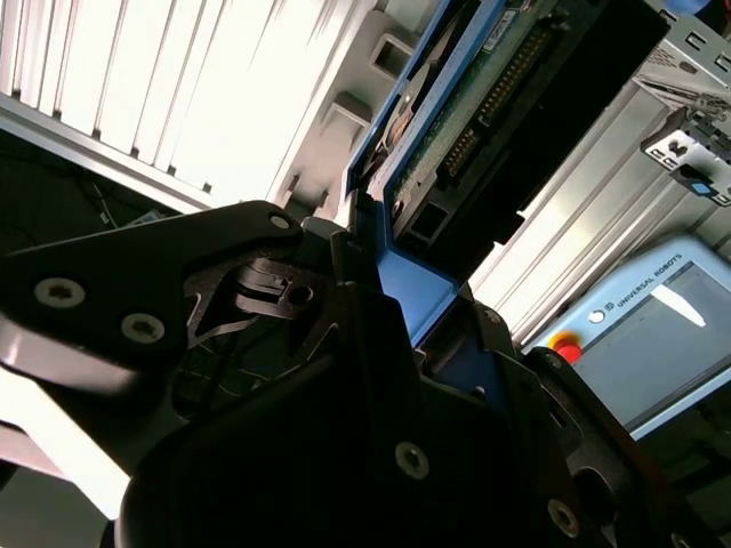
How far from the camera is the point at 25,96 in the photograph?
43.6cm

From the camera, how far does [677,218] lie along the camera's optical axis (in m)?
0.477

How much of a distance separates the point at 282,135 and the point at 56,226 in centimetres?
132.9

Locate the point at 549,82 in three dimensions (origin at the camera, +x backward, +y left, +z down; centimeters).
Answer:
(-10.7, -4.4, -4.5)

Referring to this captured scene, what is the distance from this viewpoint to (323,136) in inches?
17.30

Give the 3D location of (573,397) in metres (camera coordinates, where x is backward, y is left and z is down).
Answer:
(-0.112, -0.052, 0.032)

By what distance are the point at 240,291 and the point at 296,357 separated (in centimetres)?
2.1

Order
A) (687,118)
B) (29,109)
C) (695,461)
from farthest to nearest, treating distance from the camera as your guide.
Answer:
(695,461), (29,109), (687,118)

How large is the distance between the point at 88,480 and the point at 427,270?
0.092m

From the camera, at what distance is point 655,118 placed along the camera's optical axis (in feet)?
1.402

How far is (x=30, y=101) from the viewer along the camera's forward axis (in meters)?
0.439

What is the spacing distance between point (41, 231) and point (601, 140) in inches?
63.37

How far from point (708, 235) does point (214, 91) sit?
538 millimetres

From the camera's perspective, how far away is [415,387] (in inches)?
3.13

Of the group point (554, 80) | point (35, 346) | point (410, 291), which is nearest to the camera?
point (35, 346)

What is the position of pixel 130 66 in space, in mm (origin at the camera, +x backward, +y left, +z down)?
(-419, 219, -192)

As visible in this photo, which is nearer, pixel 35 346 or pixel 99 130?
pixel 35 346

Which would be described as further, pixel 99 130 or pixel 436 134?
pixel 99 130

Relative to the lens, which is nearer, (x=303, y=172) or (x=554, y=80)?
(x=554, y=80)

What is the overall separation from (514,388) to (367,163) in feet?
0.497

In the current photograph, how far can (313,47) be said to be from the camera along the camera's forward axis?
0.405 m

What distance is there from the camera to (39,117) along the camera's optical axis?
17.54 inches

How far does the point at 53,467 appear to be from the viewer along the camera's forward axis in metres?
0.078
